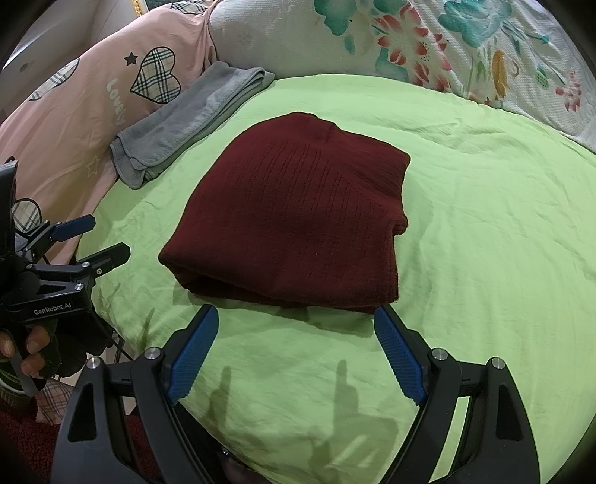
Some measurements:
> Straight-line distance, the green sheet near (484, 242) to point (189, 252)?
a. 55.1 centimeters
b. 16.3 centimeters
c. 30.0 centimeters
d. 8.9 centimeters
c. 30.0 centimeters
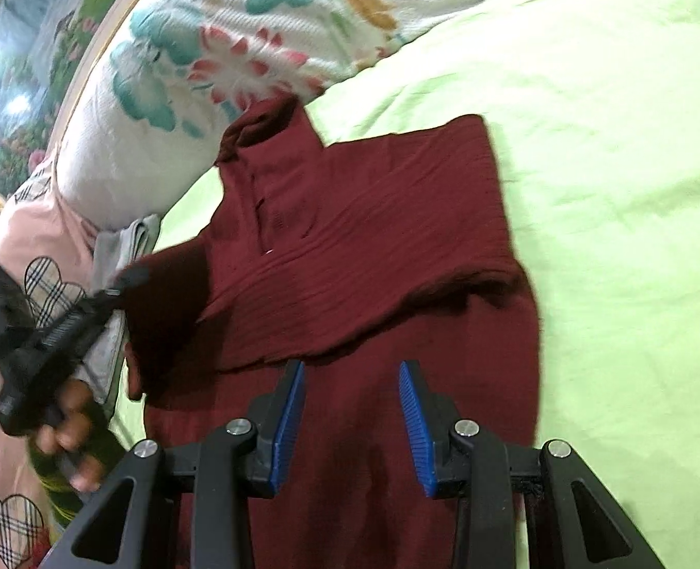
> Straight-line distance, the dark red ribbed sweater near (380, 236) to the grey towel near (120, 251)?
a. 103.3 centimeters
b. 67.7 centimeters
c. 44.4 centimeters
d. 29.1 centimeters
b. 67.7 centimeters
